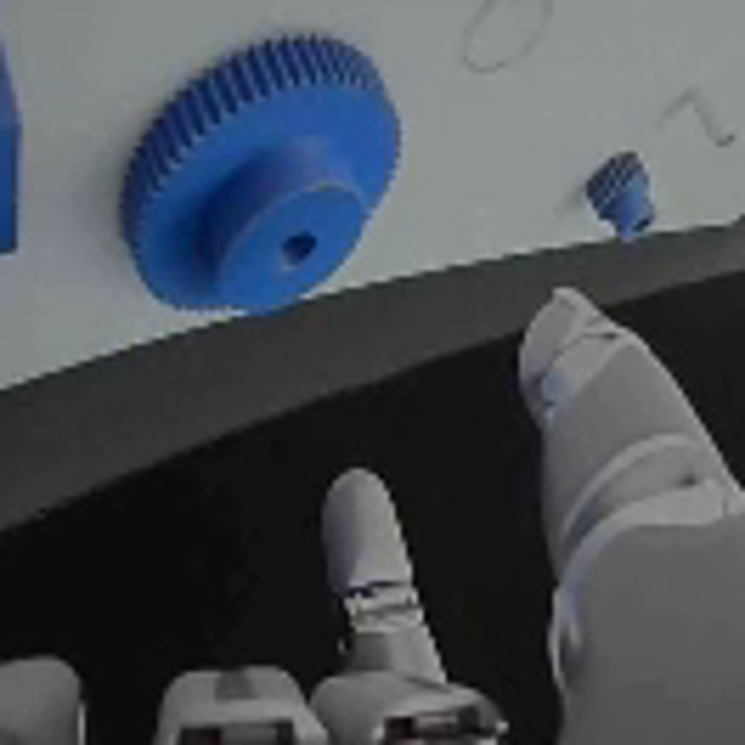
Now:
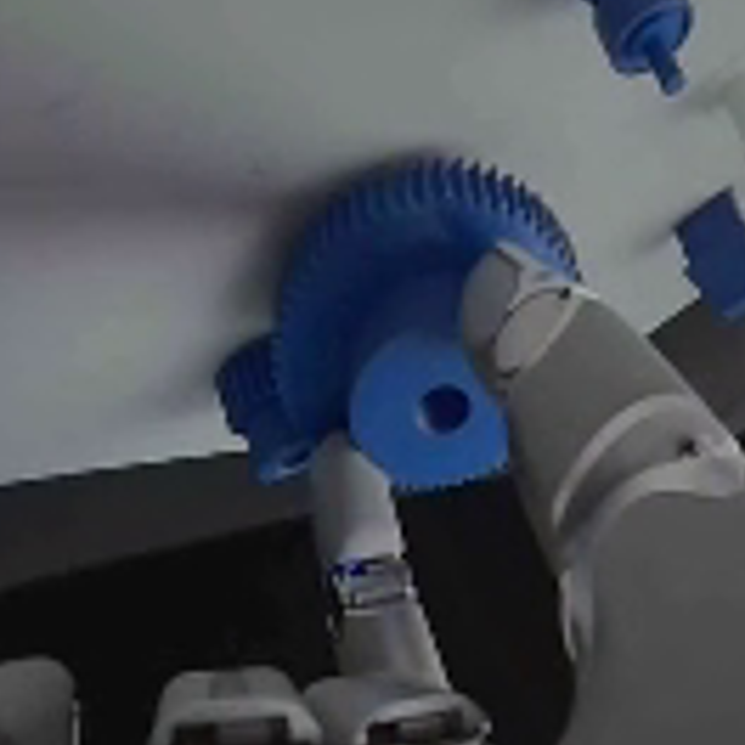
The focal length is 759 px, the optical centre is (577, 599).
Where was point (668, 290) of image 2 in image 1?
out of view
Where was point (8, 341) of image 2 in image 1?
[504, 153]
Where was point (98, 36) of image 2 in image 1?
out of view
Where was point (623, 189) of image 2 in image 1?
out of view
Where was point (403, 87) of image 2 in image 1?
out of view
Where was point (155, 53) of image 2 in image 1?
out of view
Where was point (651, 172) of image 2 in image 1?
out of view
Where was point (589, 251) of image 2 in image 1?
out of view
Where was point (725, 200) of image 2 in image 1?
out of view
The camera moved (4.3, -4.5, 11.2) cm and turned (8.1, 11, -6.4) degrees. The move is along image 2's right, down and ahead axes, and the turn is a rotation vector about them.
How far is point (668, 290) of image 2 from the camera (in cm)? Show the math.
In image 1: out of view, so can't triangulate
Estimated depth: about 24.9 cm
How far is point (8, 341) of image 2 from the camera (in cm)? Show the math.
In image 1: (504, 153)
Lens distortion: too large to triangulate
Estimated depth: about 10.4 cm
